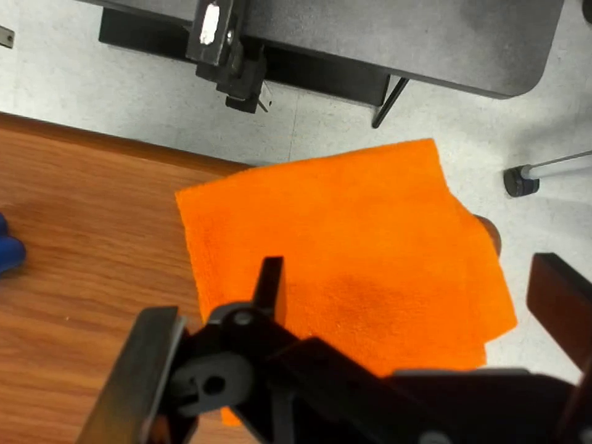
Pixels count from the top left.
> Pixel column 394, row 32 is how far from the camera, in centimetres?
25.9 centimetres
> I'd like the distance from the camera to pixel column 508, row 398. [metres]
0.086 metres
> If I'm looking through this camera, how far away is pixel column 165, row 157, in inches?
10.6 inches
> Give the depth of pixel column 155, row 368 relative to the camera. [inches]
3.8 inches
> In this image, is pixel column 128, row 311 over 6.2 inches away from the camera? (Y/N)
Y
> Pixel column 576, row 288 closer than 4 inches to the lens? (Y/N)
N
